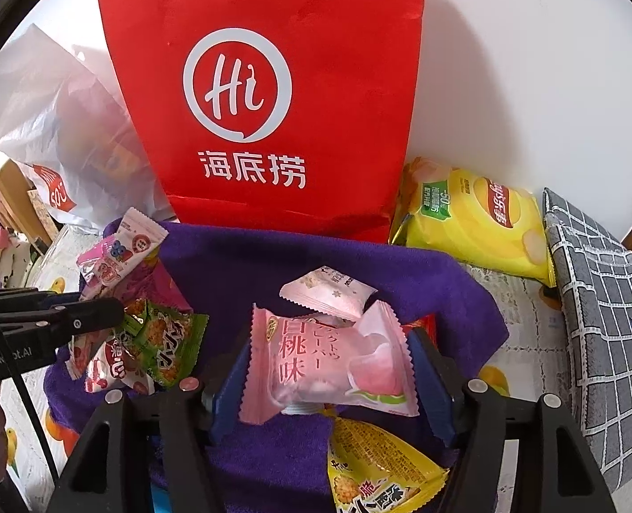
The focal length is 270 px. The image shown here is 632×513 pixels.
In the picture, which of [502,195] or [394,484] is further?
[502,195]

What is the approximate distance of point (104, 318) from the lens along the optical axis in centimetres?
12.8

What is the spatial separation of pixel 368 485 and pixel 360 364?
0.066 meters

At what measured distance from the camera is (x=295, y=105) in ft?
0.485

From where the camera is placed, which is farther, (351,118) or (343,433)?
(351,118)

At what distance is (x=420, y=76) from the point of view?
0.687 ft

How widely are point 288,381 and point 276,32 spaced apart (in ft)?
0.551

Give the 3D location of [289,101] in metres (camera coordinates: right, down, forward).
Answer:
(-0.017, -0.093, 0.146)

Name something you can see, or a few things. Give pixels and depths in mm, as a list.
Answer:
- yellow triangular packet [382,479]: 92 mm
- pink peach-flavour packet [328,359]: 93 mm
- tall red paper bag [275,91]: 143 mm
- small pale wrapper [328,291]: 169 mm
- yellow crisp bag [475,221]: 215 mm

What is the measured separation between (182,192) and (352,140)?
0.174 meters

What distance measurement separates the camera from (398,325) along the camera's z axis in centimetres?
10.1

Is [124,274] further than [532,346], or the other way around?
[532,346]

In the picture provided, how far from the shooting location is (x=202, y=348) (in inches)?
7.73

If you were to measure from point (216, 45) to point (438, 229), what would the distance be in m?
0.218

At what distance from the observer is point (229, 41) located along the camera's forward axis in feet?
0.395

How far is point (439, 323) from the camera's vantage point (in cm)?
17.7

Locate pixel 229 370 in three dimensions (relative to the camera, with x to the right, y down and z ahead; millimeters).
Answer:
(-28, 36, 79)

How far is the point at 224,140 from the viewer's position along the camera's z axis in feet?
0.597
